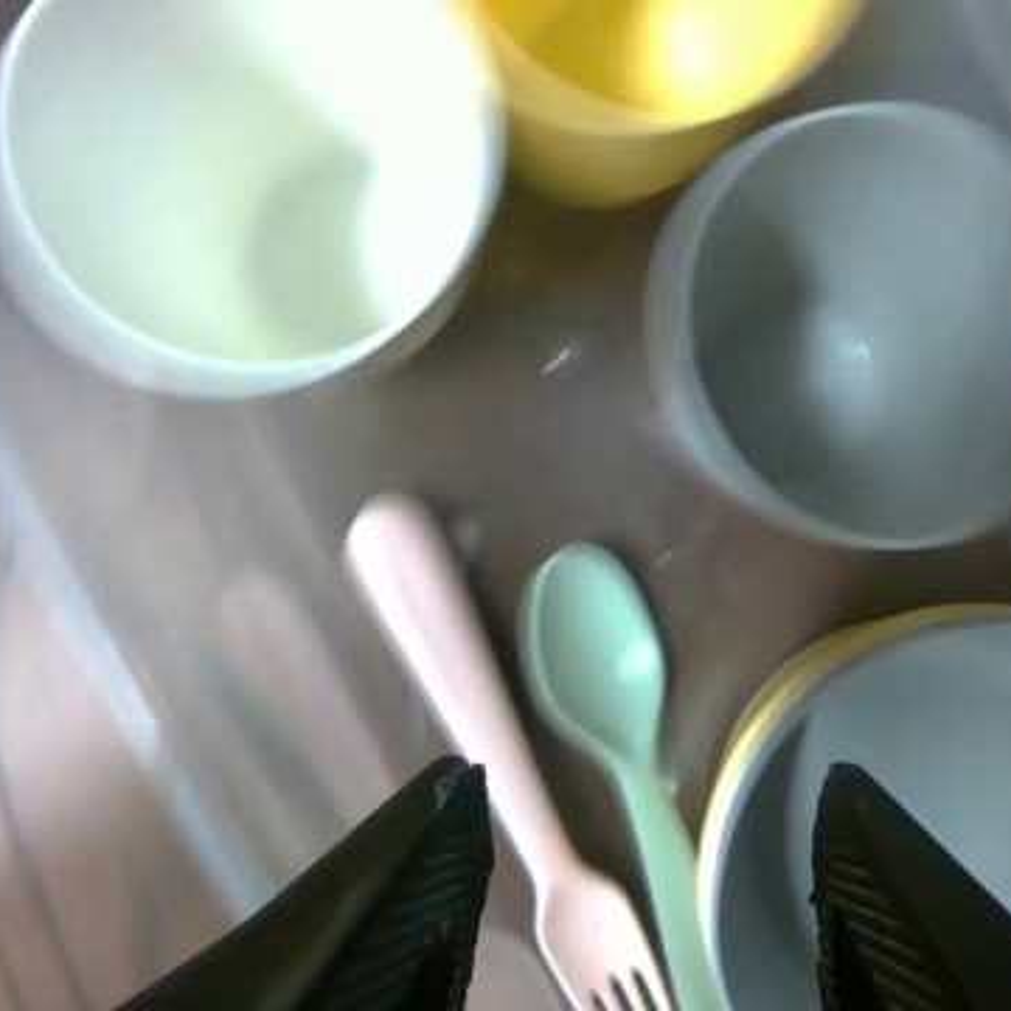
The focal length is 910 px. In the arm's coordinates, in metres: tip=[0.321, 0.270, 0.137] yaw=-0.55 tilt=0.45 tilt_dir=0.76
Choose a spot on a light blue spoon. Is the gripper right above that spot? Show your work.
Light blue spoon: pixel (596, 672)
Where the gripper would land: (575, 639)
Offset right in the image ≈ 0.006 m
Offset up in the image ≈ -0.009 m
Image right, in the arm's axes = (cos(yaw), sin(yaw)) = (cos(-0.55), sin(-0.55)) = (0.853, -0.523)
Image up, in the arm's axes = (-sin(yaw), cos(yaw)) = (0.523, 0.853)
Move = offset right · image right + offset up · image up = 0.006 · (0.853, -0.523) + (-0.009) · (0.523, 0.853) = (0.000, -0.011) m
New position = tip + move = (0.321, 0.270) + (0.000, -0.011) = (0.321, 0.259) m
Distance to move = √(0.000² + (-0.011)²) = 0.011 m
Lined up (within 0.02 m)? 0.011 < 0.02, so yes
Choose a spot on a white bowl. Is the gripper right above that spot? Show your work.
White bowl: pixel (240, 158)
Where the gripper would land: (575, 639)
Offset right in the image ≈ -0.061 m
Offset up in the image ≈ 0.092 m
Image right, in the arm's axes = (cos(yaw), sin(yaw)) = (cos(-0.55), sin(-0.55)) = (0.853, -0.523)
Image up, in the arm's axes = (-sin(yaw), cos(yaw)) = (0.523, 0.853)
Move = offset right · image right + offset up · image up = -0.061 · (0.853, -0.523) + 0.092 · (0.523, 0.853) = (-0.004, 0.110) m
New position = tip + move = (0.321, 0.270) + (-0.004, 0.110) = (0.317, 0.380) m
Distance to move = √((-0.004)² + 0.110²) = 0.110 m
Lined up (within 0.02 m)? 0.110 ≥ 0.02, so no
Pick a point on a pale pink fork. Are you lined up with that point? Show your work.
Pale pink fork: pixel (402, 565)
Where the gripper would land: (575, 639)
Offset right in the image ≈ -0.044 m
Offset up in the image ≈ 0.019 m
Image right, in the arm's axes = (cos(yaw), sin(yaw)) = (cos(-0.55), sin(-0.55)) = (0.853, -0.523)
Image up, in the arm's axes = (-sin(yaw), cos(yaw)) = (0.523, 0.853)
Move = offset right · image right + offset up · image up = -0.044 · (0.853, -0.523) + 0.019 · (0.523, 0.853) = (-0.028, 0.039) m
New position = tip + move = (0.321, 0.270) + (-0.028, 0.039) = (0.293, 0.309) m
Distance to move = √((-0.028)² + 0.039²) = 0.048 m
Lined up (within 0.02 m)? 0.048 ≥ 0.02, so no
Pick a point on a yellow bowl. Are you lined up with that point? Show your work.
Yellow bowl: pixel (613, 153)
Where the gripper would land: (575, 639)
Offset right in the image ≈ 0.003 m
Offset up in the image ≈ 0.097 m
Image right, in the arm's axes = (cos(yaw), sin(yaw)) = (cos(-0.55), sin(-0.55)) = (0.853, -0.523)
Image up, in the arm's axes = (-sin(yaw), cos(yaw)) = (0.523, 0.853)
Move = offset right · image right + offset up · image up = 0.003 · (0.853, -0.523) + 0.097 · (0.523, 0.853) = (0.053, 0.081) m
New position = tip + move = (0.321, 0.270) + (0.053, 0.081) = (0.374, 0.351) m
Distance to move = √(0.053² + 0.081²) = 0.097 m
Lined up (within 0.02 m)? 0.097 ≥ 0.02, so no
